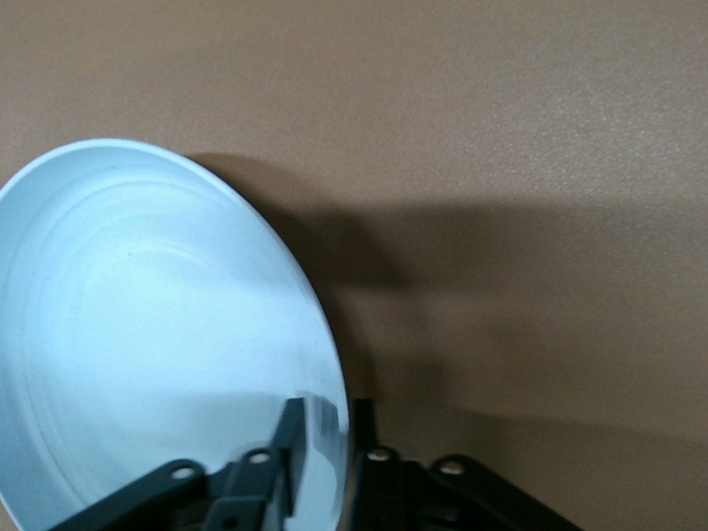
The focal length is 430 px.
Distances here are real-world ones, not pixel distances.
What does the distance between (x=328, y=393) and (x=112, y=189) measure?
0.400 ft

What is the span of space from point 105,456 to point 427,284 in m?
0.18

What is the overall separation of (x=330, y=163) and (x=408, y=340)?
0.235 feet

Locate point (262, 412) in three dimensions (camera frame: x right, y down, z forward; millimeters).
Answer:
(-39, 60, 177)

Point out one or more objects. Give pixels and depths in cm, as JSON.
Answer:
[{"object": "blue plate", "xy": [155, 332], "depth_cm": 19.0}]

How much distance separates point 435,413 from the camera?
0.16 metres

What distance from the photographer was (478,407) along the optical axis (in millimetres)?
154

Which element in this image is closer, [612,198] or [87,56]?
[612,198]

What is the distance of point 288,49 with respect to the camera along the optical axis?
0.514ft

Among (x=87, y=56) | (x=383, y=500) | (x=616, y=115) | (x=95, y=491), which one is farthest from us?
(x=95, y=491)

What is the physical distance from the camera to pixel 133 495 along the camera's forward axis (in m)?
0.10

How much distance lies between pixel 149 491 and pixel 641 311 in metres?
0.15

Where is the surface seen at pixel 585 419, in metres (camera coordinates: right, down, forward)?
(0.077, 0.051, 0.143)

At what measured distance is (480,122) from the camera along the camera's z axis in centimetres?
13.9

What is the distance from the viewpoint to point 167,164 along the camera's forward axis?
16.2 centimetres

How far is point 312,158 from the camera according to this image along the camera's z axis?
6.30 inches

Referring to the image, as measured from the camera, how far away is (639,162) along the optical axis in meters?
0.13

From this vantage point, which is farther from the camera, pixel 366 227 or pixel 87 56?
pixel 87 56
